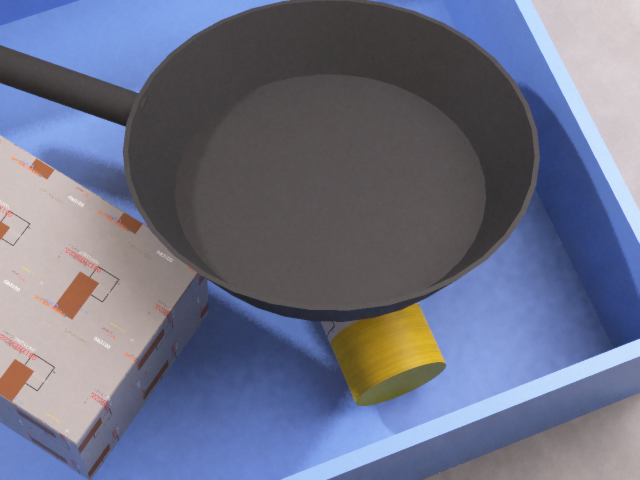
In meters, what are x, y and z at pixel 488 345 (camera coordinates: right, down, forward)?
(0.107, 0.067, 0.971)

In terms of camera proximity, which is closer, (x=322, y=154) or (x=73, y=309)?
(x=73, y=309)

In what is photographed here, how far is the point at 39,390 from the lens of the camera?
85.0 centimetres

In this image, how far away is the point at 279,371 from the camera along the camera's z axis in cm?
95.8

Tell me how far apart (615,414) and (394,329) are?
0.162 metres

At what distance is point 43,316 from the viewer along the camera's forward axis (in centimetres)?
86.6

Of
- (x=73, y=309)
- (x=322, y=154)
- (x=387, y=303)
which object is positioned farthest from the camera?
(x=322, y=154)

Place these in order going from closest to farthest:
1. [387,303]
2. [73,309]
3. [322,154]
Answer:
[387,303] < [73,309] < [322,154]

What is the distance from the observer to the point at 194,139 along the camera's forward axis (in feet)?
3.069

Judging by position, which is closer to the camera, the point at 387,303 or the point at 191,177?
the point at 387,303

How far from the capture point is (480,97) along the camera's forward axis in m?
0.929

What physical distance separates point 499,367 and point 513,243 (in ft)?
0.280

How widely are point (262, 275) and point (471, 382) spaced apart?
17.1 cm

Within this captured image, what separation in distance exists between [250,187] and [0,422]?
0.212 m

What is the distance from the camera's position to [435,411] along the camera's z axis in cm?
95.4

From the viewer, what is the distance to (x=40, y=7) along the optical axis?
103.5cm

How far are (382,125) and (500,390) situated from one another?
0.183 meters

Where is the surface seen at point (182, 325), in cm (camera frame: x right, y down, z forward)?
(-8.3, 5.1, 91.9)

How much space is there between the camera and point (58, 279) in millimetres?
874

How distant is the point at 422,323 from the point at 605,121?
8.60 inches

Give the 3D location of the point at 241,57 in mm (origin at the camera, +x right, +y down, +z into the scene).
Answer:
(-49, -114, 952)

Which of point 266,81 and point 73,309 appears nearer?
point 73,309

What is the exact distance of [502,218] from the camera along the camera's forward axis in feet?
2.851
